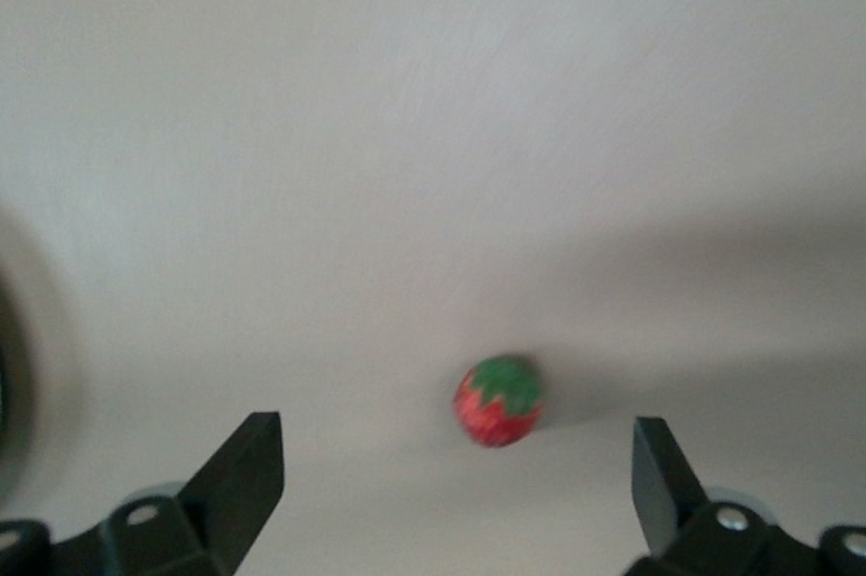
Relative to my gripper, is the strawberry on the left or the right? Tell me briefly.
Right, no doubt.
Tool tip moves 83 millimetres along its heading. Still short of the strawberry afterwards?
No.
